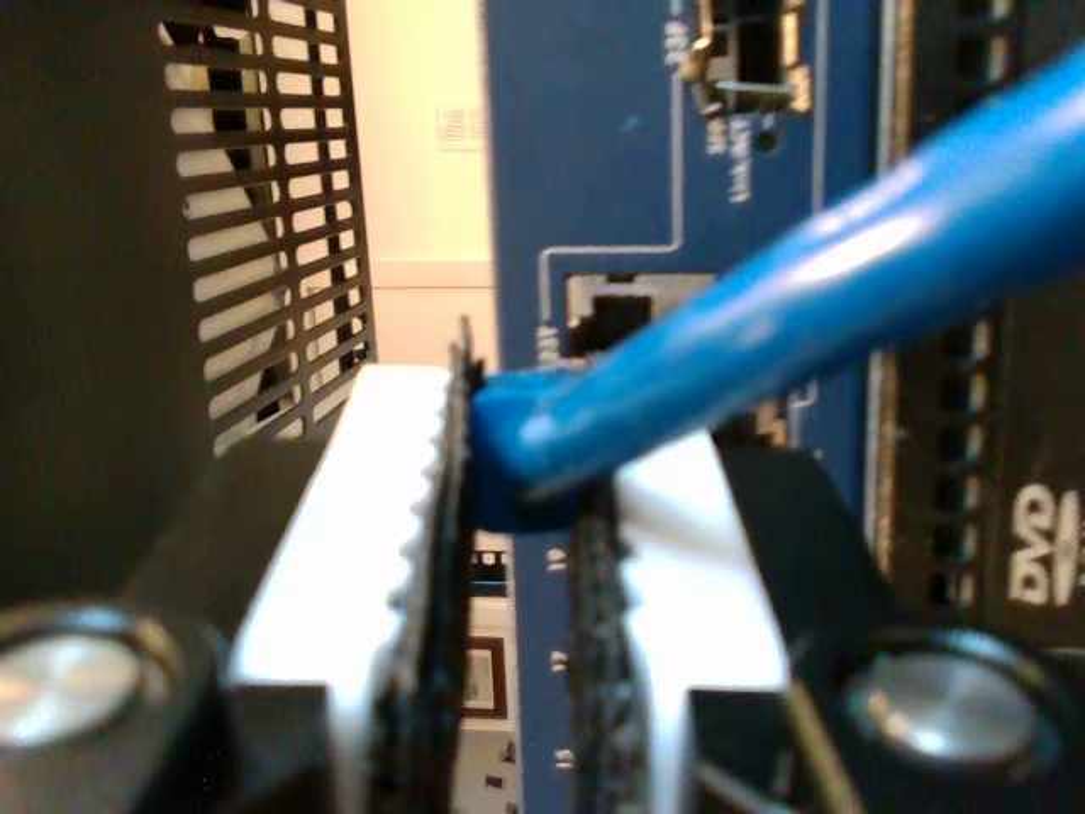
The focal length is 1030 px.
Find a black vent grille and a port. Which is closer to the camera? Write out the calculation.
Black vent grille: pixel (255, 68), depth ≈ 40.9 cm
Port: pixel (740, 66), depth ≈ 11.6 cm
Comparison: 11.6 < 40.9
Closer to the camera: port
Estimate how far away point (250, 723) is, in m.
0.061
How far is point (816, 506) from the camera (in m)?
0.085
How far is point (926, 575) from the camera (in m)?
0.119
